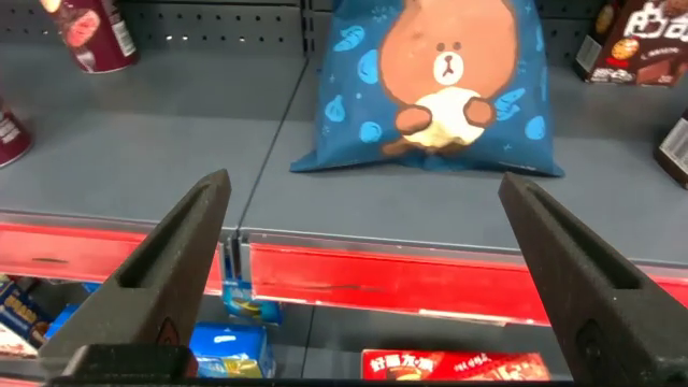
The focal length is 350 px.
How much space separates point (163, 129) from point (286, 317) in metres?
0.415

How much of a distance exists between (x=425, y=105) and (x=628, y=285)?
166mm

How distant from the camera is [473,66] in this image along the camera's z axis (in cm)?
21.5

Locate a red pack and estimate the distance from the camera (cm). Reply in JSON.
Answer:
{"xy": [452, 367], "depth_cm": 45.8}

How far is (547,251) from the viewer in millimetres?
96

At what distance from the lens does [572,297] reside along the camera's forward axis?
85 mm

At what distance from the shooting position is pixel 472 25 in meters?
0.207

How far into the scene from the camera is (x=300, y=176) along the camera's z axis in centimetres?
27.4

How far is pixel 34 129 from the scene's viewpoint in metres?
0.317

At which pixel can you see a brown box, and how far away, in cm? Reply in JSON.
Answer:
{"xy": [633, 38], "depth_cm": 34.6}

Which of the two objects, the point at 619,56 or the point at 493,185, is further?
the point at 619,56

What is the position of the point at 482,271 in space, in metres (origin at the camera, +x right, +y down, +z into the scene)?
(0.086, 0.047, 0.220)

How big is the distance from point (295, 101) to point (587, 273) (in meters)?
0.311

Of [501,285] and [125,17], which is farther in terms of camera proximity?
[125,17]

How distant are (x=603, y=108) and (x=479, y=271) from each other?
0.248m

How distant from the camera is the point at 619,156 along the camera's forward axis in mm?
288

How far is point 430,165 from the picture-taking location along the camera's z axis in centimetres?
27.3

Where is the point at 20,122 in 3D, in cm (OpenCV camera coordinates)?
(-27.4, -6.3, 29.6)

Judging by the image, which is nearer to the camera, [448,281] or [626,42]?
[448,281]
